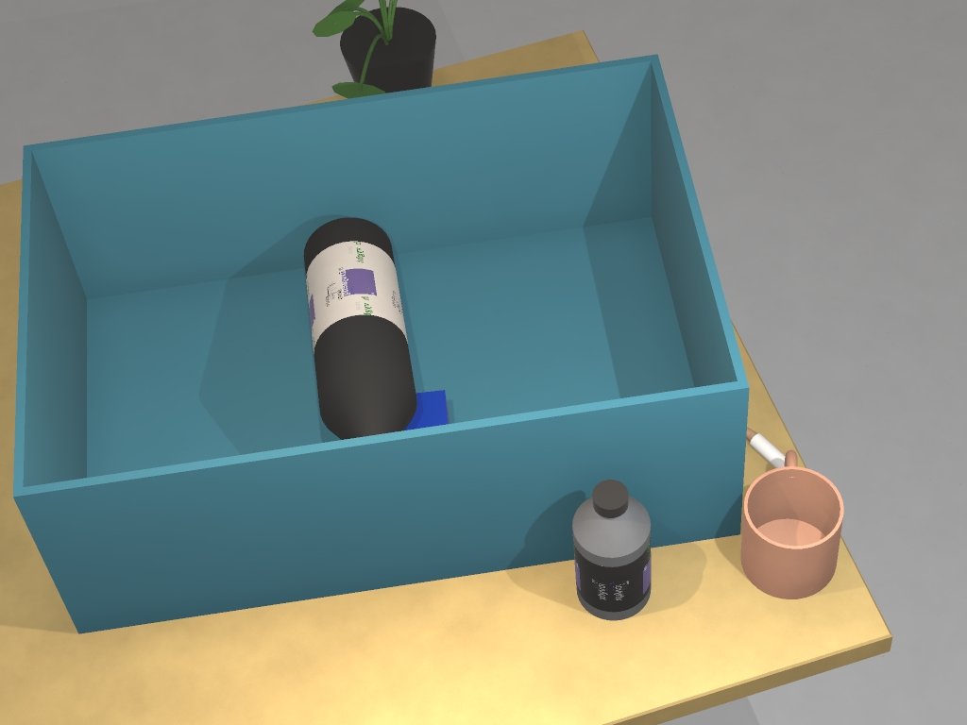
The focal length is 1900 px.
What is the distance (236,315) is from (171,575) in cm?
35.4

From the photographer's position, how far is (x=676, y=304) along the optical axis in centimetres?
185.4

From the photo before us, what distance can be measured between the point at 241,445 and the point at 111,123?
1.533m

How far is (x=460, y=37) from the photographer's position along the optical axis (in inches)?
128.99

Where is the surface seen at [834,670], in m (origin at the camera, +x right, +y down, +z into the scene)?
(0.458, 0.403, 2.478)

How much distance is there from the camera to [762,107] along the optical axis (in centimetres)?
312.0

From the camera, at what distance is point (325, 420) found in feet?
5.586

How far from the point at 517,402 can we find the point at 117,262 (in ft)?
1.411

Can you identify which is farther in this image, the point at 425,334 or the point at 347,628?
the point at 425,334

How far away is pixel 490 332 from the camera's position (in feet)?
6.140

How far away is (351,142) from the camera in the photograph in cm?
181.1

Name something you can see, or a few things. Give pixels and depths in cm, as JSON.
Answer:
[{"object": "mug", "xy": [791, 520], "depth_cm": 171.1}]

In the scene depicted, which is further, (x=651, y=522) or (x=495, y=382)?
(x=495, y=382)

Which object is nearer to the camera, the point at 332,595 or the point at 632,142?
the point at 332,595

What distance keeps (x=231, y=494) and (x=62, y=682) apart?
0.261 m

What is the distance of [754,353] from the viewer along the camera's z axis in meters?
2.808

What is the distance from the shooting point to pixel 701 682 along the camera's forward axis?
162.2 cm

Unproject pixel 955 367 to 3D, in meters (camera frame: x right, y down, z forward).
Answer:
(0.687, 0.008, 2.765)
